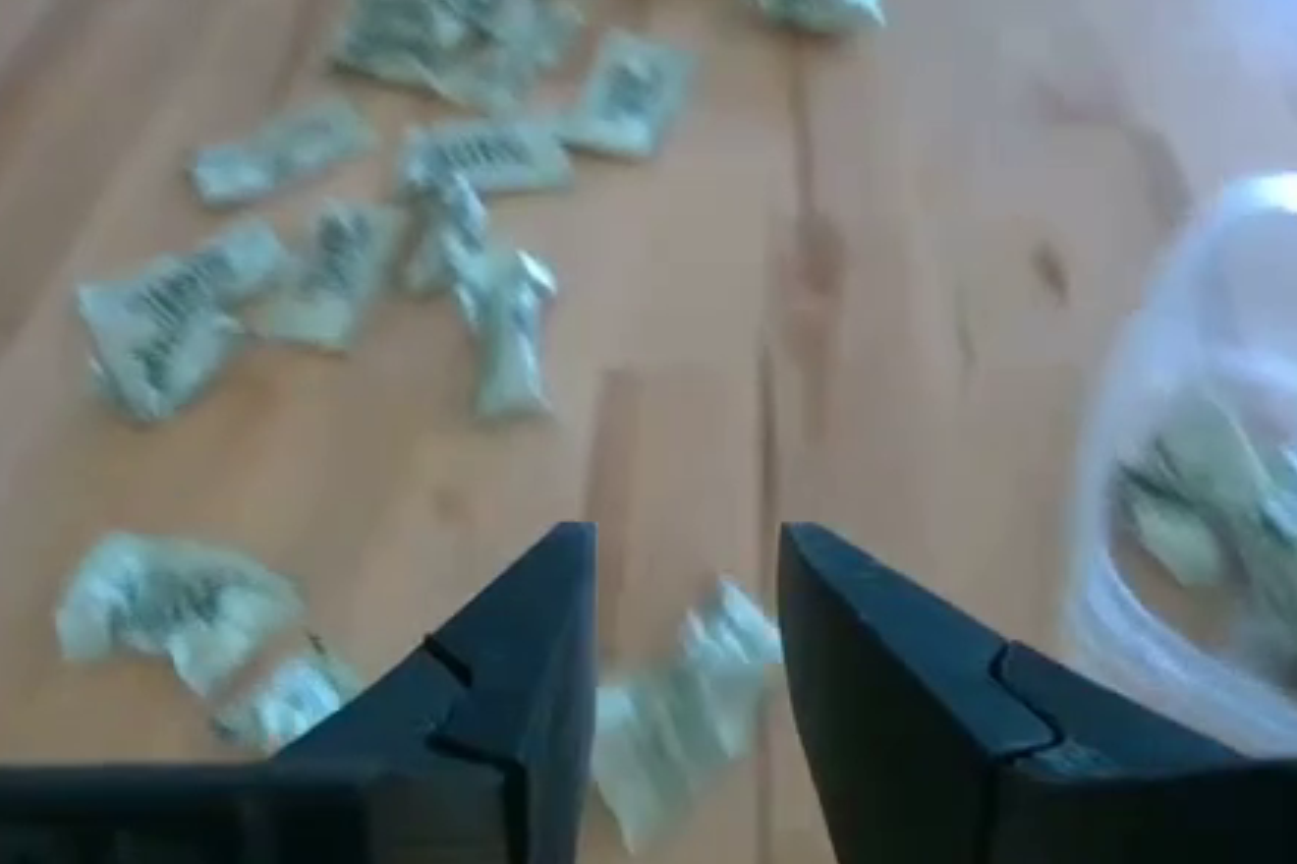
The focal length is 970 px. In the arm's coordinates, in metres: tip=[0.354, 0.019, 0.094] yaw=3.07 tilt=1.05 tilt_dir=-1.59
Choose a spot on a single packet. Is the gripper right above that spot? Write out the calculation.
Single packet: at (685, 709)
Spot straight below the gripper: (719, 840)
Offset right in the picture ≈ -0.005 m
Offset up in the picture ≈ 0.023 m
Picture right, in the arm's axes = (cos(yaw), sin(yaw)) = (cos(3.07), sin(3.07)) = (-0.997, 0.072)
Picture up, in the arm's axes = (-sin(yaw), cos(yaw)) = (-0.072, -0.997)
Move = offset right × picture right + offset up × picture up = -0.005 × (-0.997, 0.072) + 0.023 × (-0.072, -0.997) = (0.003, -0.023) m
New position = tip + move = (0.354, 0.019) + (0.003, -0.023) = (0.357, -0.004) m
Length of the move = √(0.003² + (-0.023)²) = 0.023 m
Lined up (within 0.02 m)? 0.023 ≥ 0.02, so no
